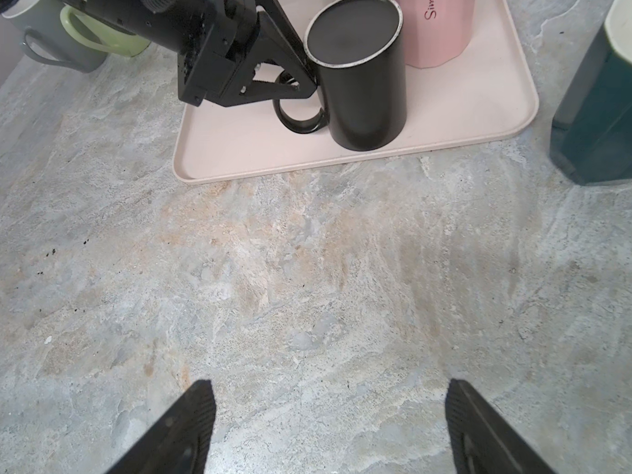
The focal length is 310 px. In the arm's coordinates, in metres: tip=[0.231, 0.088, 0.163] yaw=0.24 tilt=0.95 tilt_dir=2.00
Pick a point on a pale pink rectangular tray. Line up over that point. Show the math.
Pale pink rectangular tray: at (474, 125)
Where the gripper would land: (382, 388)
Gap right in the picture: about 0.103 m
Gap up in the picture: about 0.211 m
Picture right, in the arm's axes = (cos(yaw), sin(yaw)) = (cos(0.24), sin(0.24)) = (0.971, 0.238)
Picture up, in the arm's axes = (-sin(yaw), cos(yaw)) = (-0.238, 0.971)
Move = gap right * picture right + gap up * picture up = 0.103 * (0.971, 0.238) + 0.211 * (-0.238, 0.971) = (0.050, 0.229) m
New position = tip + move = (0.231, 0.088) + (0.050, 0.229) = (0.281, 0.317) m
Length of the move = sqrt(0.050^2 + 0.229^2) = 0.234 m
Already lined up (within 0.02 m)? 0.234 >= 0.02, so no
